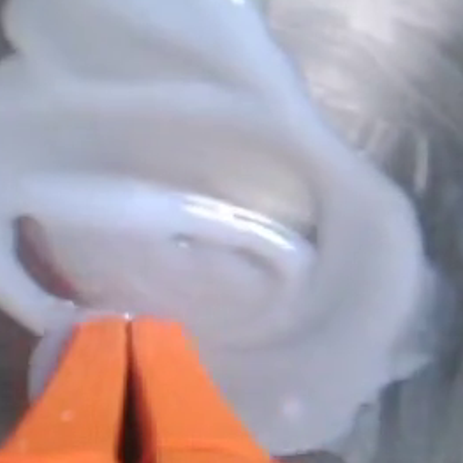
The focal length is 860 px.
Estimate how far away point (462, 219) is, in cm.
12.2
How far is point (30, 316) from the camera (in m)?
0.12
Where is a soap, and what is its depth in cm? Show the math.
Pixel: (146, 161)
Opposite edges: (4, 15), (337, 448)
Apparent size = √((337 − 4)² + (448 − 15)²) = 546 px
True size ≈ 7.9 cm
Depth = focal length × true size / apparent size = 860 × 7.9 / 546 = 12.4 cm
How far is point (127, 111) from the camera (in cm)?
11.5
